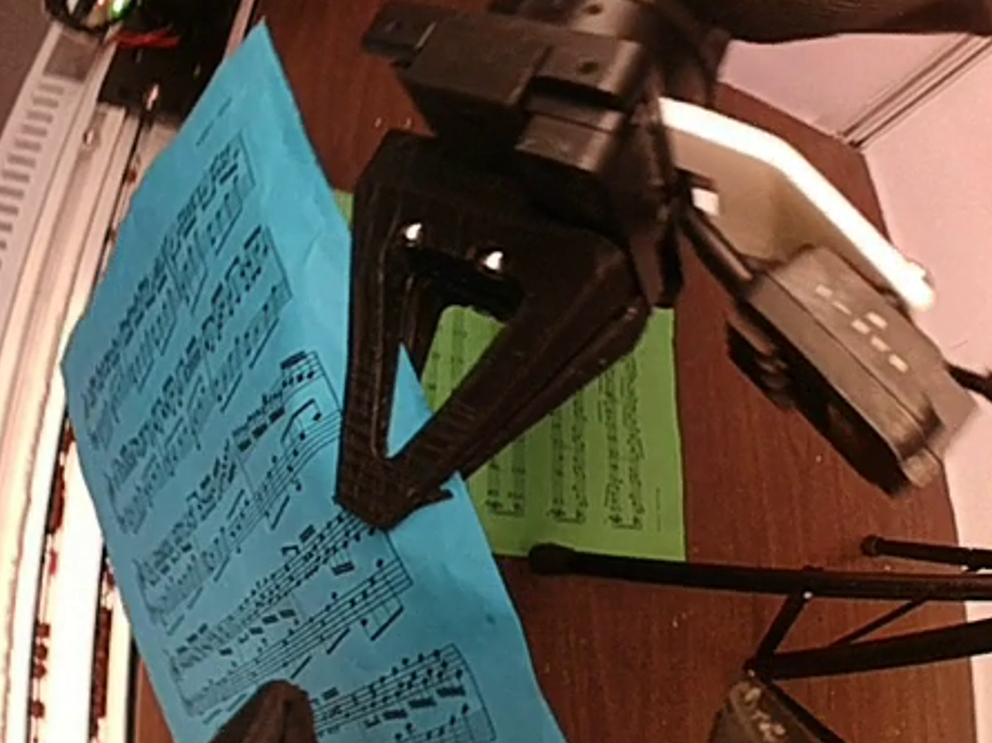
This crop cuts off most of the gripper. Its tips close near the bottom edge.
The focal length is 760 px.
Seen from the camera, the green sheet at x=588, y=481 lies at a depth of 18.1 in.
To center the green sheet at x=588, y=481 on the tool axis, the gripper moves 2.1 in right and 7.5 in down.
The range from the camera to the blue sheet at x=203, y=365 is 8.5 in.
